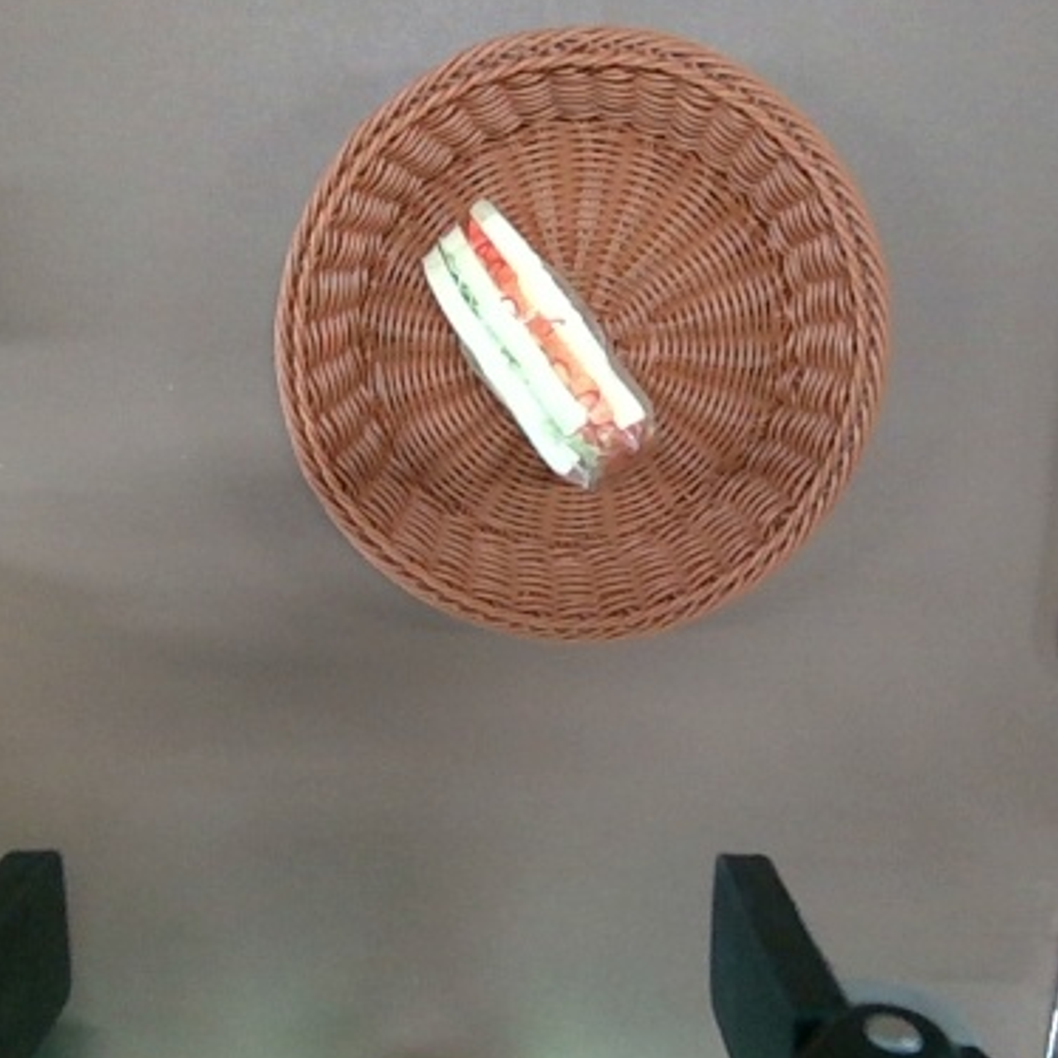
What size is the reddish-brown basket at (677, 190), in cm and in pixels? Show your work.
True size ≈ 28.9 cm
Edge pixels: (581, 29), (581, 637)
Size in pixels = 637 − 29 = 608 px
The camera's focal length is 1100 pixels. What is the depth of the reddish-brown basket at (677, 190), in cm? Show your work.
Depth = focal length × true size ÷ size in pixels = 1100 × 28.9 ÷ 608 = 52.3 cm
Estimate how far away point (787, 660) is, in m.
0.623
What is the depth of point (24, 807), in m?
0.665
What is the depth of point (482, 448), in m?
0.581
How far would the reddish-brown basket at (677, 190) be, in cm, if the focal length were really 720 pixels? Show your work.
Depth = focal length × true size ÷ size in pixels = 720 × 28.9 ÷ 608 = 34.2 cm
